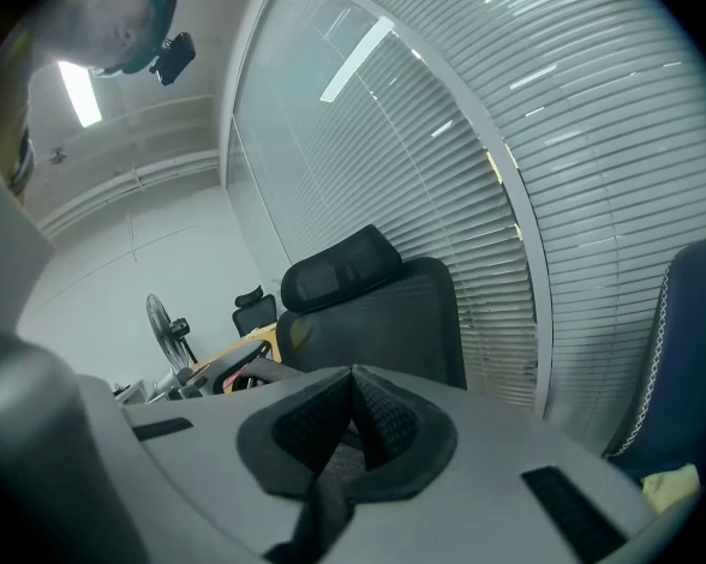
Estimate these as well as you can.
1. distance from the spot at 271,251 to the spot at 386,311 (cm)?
111.4
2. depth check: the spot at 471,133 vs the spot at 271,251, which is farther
spot at 271,251
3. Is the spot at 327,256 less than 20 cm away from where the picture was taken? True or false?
False
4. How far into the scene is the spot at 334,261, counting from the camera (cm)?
50.6
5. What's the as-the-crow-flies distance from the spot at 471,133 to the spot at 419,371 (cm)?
50.9
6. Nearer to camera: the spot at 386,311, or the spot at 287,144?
spot at 386,311
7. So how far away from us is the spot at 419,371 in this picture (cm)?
36.9
